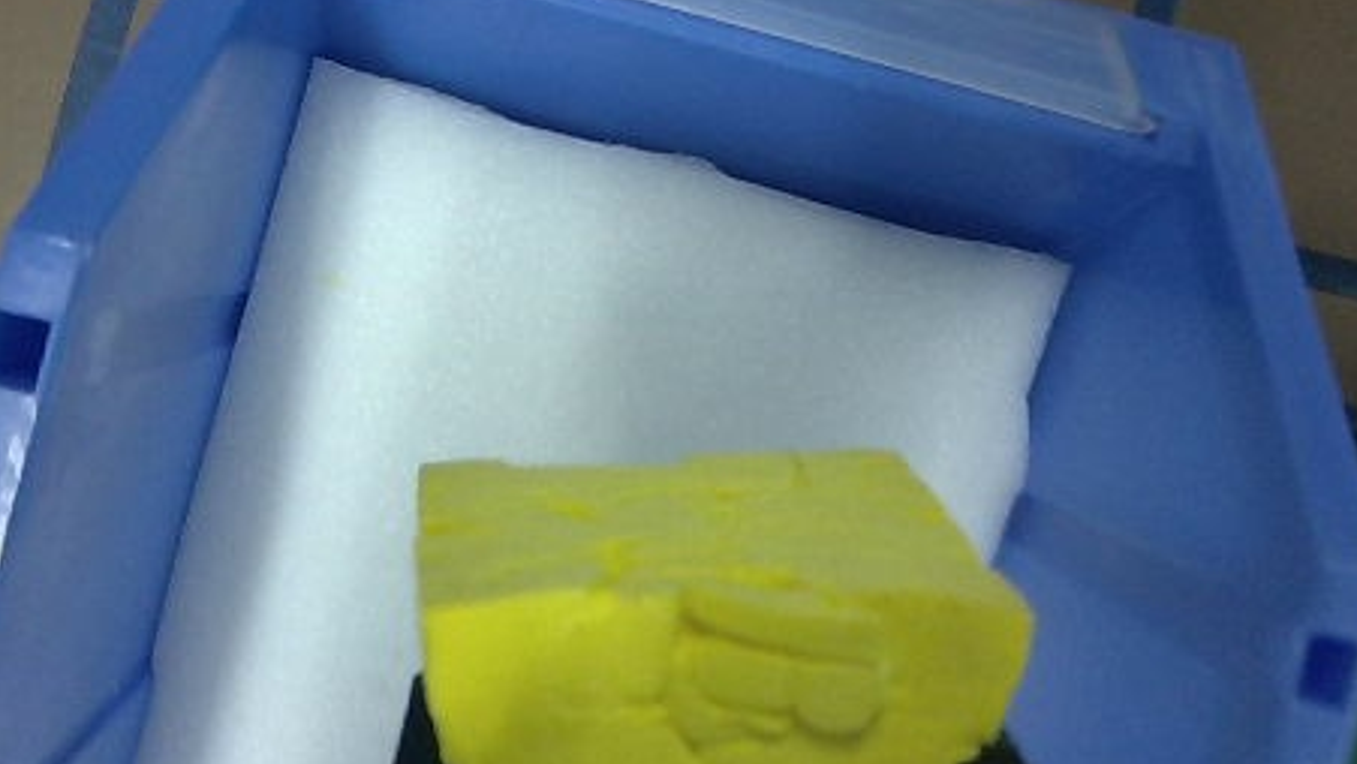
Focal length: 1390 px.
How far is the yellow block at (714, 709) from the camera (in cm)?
13.2
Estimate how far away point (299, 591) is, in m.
0.29
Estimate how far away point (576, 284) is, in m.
0.29
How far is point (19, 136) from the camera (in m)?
0.32
